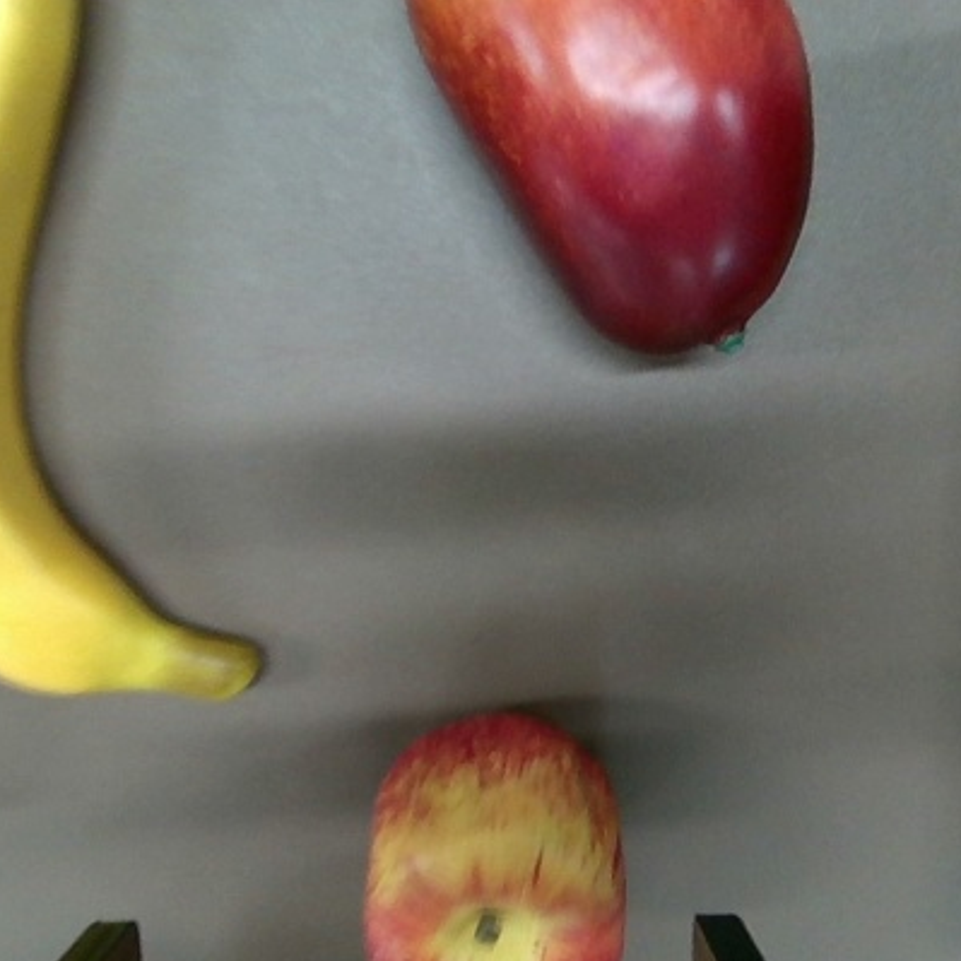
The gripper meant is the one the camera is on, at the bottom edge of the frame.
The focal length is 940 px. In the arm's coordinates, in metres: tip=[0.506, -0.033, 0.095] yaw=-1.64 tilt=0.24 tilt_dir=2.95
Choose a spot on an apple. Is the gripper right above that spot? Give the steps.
Apple: pixel (492, 911)
Spot straight below the gripper: (449, 737)
Offset right in the image ≈ 0.011 m
Offset up in the image ≈ -0.027 m
Image right, in the arm's axes = (cos(yaw), sin(yaw)) = (cos(-1.64), sin(-1.64)) = (-0.069, -0.998)
Image up, in the arm's axes = (-sin(yaw), cos(yaw)) = (0.998, -0.069)
Move = offset right × image right + offset up × image up = 0.011 × (-0.069, -0.998) + (-0.027) × (0.998, -0.069) = (-0.028, -0.009) m
Target = tip + move = (0.506, -0.033) + (-0.028, -0.009) = (0.478, -0.042) m
Length of the move = √((-0.028)² + (-0.009)²) = 0.029 m
Lined up (within 0.02 m)? 0.029 ≥ 0.02, so no
